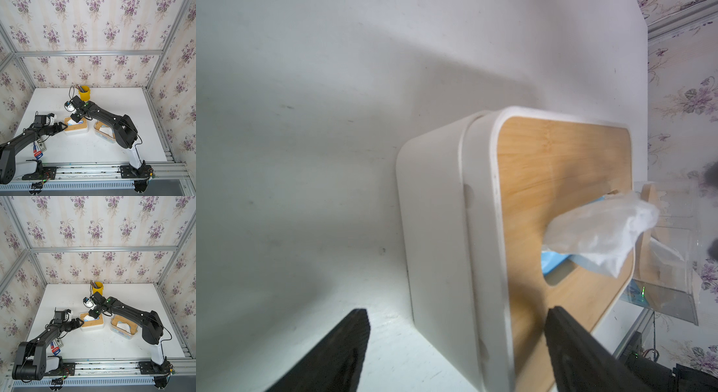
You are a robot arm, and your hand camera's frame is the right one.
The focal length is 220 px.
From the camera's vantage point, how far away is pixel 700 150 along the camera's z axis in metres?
0.600

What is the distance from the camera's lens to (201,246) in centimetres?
8.2

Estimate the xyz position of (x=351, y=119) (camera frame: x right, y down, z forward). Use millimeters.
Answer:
(-54, -37, 113)

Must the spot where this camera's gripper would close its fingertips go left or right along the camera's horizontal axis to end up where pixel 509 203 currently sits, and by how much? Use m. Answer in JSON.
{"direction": "right", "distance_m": 0.018}

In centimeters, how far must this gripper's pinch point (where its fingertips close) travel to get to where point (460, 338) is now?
0.9

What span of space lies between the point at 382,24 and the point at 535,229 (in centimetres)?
13.0

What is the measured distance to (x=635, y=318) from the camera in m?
0.519

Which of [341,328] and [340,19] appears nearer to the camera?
[341,328]

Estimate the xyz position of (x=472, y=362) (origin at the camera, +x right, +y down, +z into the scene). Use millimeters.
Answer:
(6, 65, 92)

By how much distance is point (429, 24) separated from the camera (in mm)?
141

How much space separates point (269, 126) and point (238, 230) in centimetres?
4.1

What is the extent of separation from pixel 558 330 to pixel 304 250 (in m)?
0.113

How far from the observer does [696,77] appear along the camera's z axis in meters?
0.600

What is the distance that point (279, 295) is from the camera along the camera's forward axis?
0.096 m

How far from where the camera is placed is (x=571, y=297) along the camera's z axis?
0.380ft

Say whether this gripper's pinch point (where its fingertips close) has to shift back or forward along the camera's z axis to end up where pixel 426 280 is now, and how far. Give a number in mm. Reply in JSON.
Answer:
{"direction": "forward", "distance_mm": 20}

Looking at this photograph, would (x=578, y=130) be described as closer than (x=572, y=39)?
Yes

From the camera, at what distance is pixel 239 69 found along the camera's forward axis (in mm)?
87

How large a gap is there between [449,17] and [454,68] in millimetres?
32

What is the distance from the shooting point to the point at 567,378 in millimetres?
81

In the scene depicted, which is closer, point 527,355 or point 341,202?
point 527,355

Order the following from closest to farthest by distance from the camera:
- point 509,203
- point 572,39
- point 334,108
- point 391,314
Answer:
point 509,203 < point 334,108 < point 391,314 < point 572,39

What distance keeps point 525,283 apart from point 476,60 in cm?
15.4

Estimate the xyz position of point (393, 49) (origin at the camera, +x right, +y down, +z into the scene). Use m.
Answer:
(-0.037, -0.079, 0.126)

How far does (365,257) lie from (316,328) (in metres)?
0.035

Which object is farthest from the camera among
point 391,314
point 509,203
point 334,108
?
point 391,314

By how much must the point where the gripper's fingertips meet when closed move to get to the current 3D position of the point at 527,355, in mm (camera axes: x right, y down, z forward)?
(27, 11, -7)
